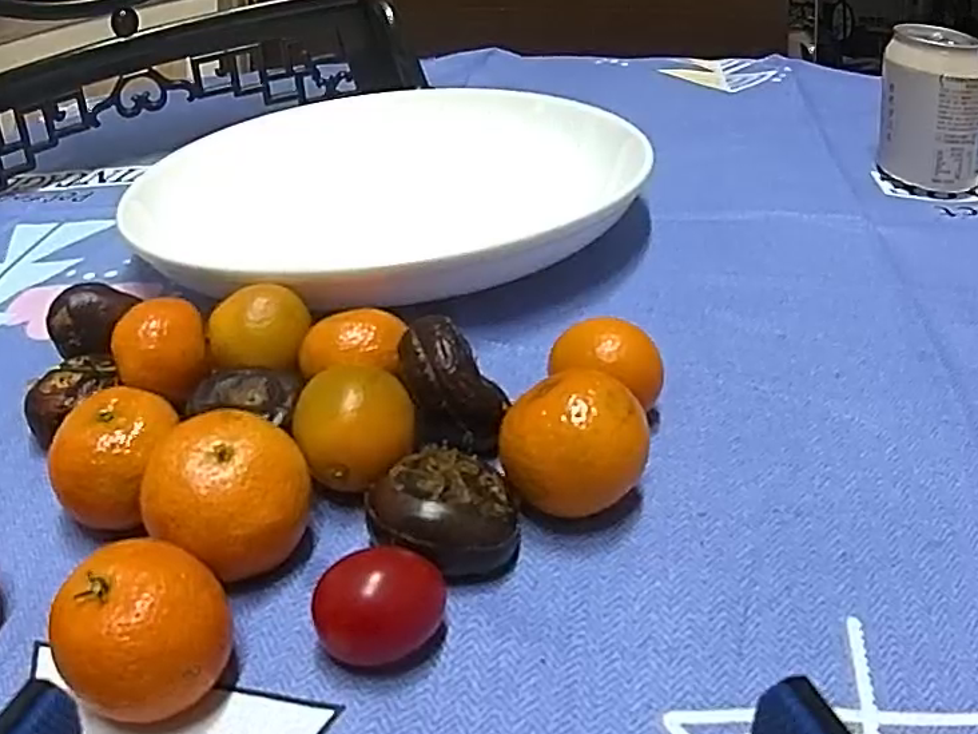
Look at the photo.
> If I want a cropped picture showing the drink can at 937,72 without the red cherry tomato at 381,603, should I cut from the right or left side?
left
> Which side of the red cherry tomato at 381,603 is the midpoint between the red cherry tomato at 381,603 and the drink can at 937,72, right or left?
right
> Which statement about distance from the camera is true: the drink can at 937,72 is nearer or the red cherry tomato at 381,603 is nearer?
the red cherry tomato is nearer
